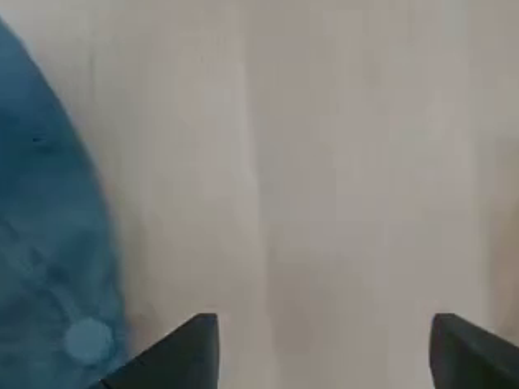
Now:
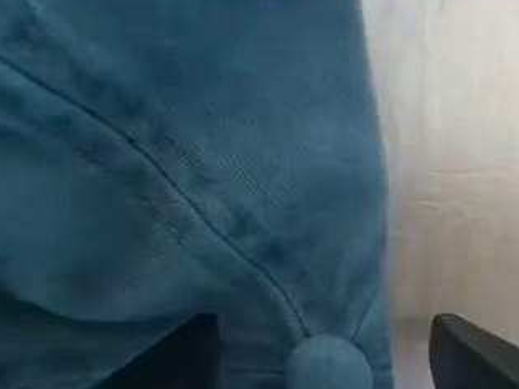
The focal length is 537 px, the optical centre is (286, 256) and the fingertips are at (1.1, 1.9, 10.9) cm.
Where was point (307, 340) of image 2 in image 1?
[78, 322]
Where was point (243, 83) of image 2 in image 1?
[31, 191]
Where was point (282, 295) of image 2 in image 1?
[63, 298]
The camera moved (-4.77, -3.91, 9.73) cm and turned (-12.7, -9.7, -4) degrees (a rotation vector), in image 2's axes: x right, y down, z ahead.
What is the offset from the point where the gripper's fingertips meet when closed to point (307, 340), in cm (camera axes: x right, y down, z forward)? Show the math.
Match in image 1: (78, 322)
Lens distortion: small
With the camera's turn undone = (78, 322) rotated by (12.7, 9.7, 4) degrees = (177, 191)
Disparity in y = 191 - 340 = -149 px
Pixels from centre = 191 - 256 = -65 px
Depth = (focal length * move down - pixels from centre * move ahead) / disparity = (537 * (-3.91) - (-65) * 9.73) / (-149) = (-2099.67 - (-632.45)) / (-149) = -1467.22 / (-149) = 9.8 cm
Right of the camera = (x - centre x) * depth / focal length = (307 - 286) * 9.8 / 537 = 0.4 cm
Down from the camera = (y - centre y) * depth / focal length = (340 - 256) * 9.8 / 537 = 1.5 cm
From the fingertips = (right, down, depth) - fingertips = (0.4, 1.5, 9.8) - (1.1, 1.9, 10.9) = (-0.7, -0.4, -1.1) cm
Would the fingertips close on that exact spot? yes
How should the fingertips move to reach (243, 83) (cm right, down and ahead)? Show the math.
Match in image 1: (31, 191)
Lens distortion: small
With the camera's turn undone = (31, 191) rotated by (12.7, 9.7, 4) degrees = (134, 58)
Disparity in x = 134 - 243 = -109 px
Pixels from centre = 134 - 286 = -152 px
Depth = (focal length * move right - pixels from centre * move ahead) / disparity = (537 * (-4.77) - (-152) * 9.73) / (-109) = (-2561.49 - (-1478.96)) / (-109) = -1082.53 / (-109) = 9.9 cm
Right of the camera = (x - centre x) * depth / focal length = (243 - 286) * 9.9 / 537 = -0.8 cm
Down from the camera = (y - centre y) * depth / focal length = (83 - 256) * 9.9 / 537 = -3.2 cm
From the fingertips = (right, down, depth) - fingertips = (-0.8, -3.2, 9.9) - (1.1, 1.9, 10.9) = (-1.9, -5.1, -1.0) cm
Would the fingertips close on that exact spot? no
